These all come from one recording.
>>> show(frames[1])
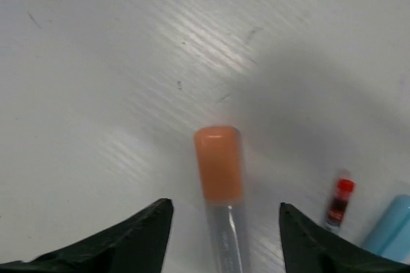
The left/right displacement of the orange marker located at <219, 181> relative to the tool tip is 3mm left.
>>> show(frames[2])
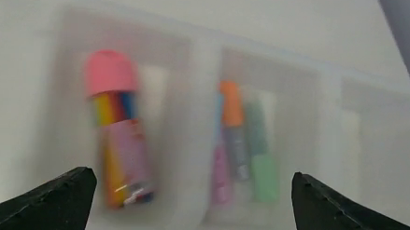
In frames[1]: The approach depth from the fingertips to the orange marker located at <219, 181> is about 21mm.
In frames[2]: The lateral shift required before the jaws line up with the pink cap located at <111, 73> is 71mm left.
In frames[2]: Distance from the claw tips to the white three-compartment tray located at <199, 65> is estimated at 155mm.
